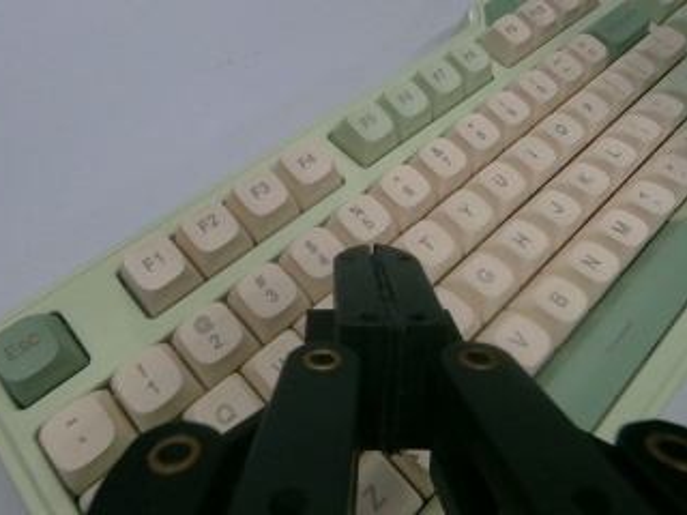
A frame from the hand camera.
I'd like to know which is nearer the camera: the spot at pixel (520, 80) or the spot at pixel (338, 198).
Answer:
spot at pixel (338, 198)
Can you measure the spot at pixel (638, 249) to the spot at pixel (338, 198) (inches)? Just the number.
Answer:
3.8
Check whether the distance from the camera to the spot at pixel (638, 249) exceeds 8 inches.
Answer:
No
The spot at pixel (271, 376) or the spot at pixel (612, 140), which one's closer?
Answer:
spot at pixel (271, 376)
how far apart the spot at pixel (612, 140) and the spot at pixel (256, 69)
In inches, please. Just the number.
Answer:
6.5
